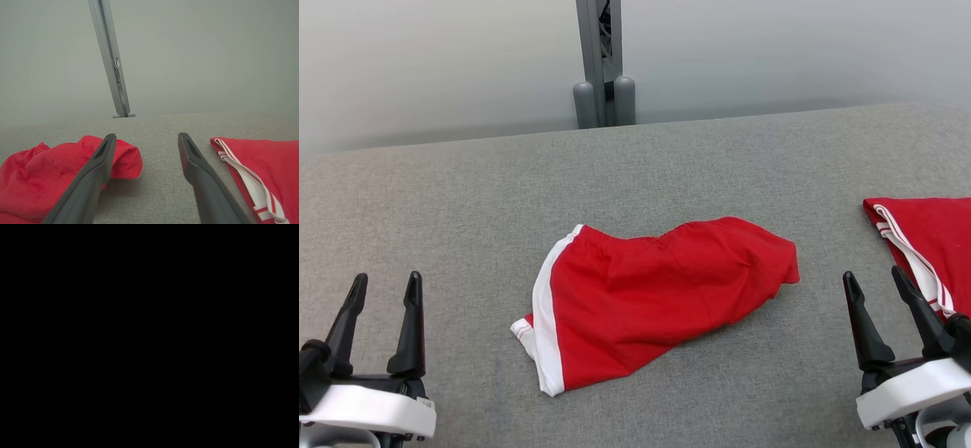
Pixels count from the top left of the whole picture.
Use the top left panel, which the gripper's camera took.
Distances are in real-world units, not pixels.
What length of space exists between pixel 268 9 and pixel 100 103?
29.21 inches

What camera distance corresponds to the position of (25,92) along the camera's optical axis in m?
0.76

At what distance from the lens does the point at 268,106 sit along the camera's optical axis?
26.38 inches

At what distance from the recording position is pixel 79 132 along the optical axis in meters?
0.40

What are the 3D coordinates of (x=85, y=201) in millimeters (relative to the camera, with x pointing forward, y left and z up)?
(59, 26, -36)

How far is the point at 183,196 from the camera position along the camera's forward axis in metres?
0.21

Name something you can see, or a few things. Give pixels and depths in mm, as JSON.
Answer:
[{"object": "garment", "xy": [49, 174], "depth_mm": 210}]

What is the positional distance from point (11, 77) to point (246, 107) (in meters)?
1.11

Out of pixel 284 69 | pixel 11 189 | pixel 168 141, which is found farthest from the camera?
pixel 284 69

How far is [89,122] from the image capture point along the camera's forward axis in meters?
0.45

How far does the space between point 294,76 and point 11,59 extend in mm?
1211

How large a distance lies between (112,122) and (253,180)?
34.6 centimetres

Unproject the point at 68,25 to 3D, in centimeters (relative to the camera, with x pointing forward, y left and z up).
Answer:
(61.1, 31.7, 34.0)

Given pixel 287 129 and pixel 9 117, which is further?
pixel 9 117

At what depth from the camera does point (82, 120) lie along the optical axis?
800 mm

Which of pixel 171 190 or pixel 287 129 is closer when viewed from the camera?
pixel 171 190

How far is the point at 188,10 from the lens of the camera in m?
0.56

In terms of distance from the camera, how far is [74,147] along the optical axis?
0.20m
